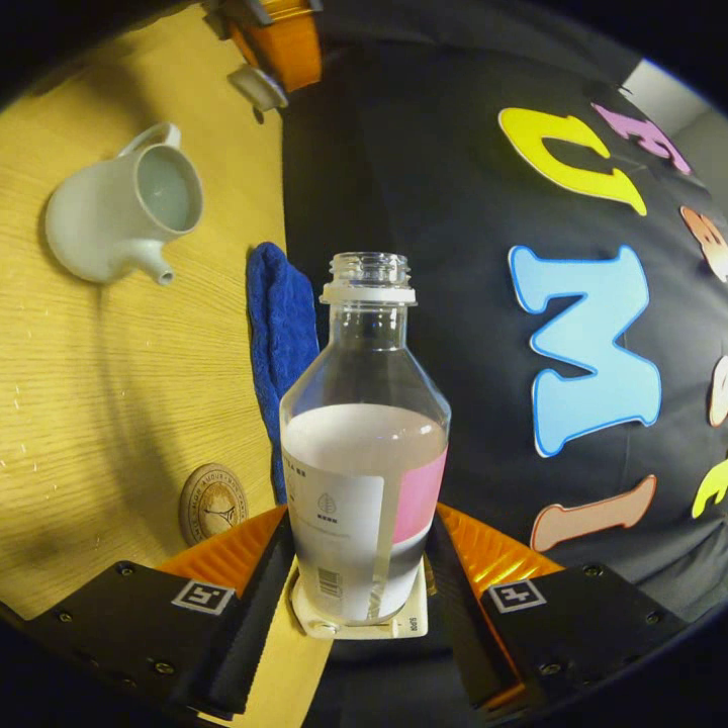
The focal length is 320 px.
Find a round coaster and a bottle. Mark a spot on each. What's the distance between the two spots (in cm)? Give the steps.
Round coaster: pixel (214, 504), depth ≈ 21.1 cm
Bottle: pixel (362, 405), depth ≈ 8.7 cm
Offset in the image plane ≈ 15.4 cm
Depth offset = 21.1 - 8.7 = 12.4 cm
Total distance = √(offset in the image plane² + depth offset²) = √(15.4² + 12.4²) = 19.8 cm
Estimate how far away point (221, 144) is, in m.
0.290
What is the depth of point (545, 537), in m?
0.454
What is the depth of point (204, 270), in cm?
27.8
